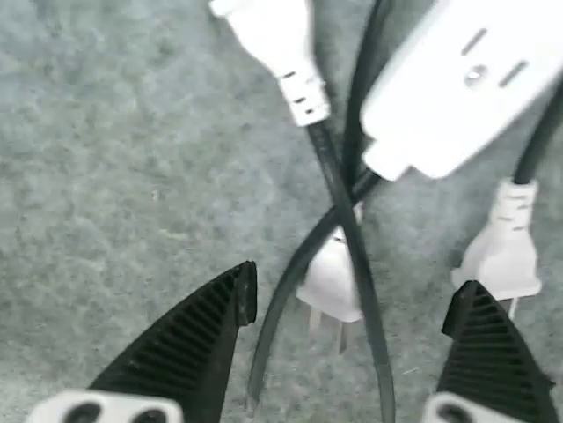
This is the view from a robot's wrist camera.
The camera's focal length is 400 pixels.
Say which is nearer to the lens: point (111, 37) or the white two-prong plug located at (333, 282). point (111, 37)
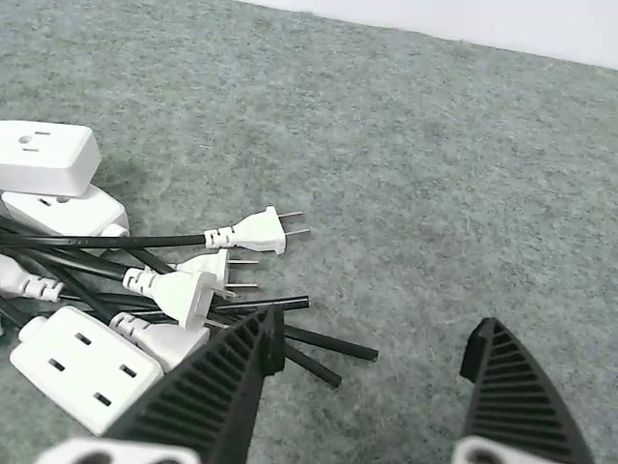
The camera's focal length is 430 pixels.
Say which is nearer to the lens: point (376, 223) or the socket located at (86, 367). the socket located at (86, 367)
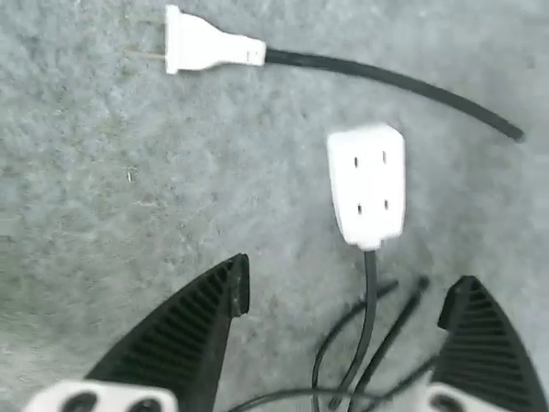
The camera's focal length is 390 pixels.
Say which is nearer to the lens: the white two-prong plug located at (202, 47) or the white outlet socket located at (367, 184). the white two-prong plug
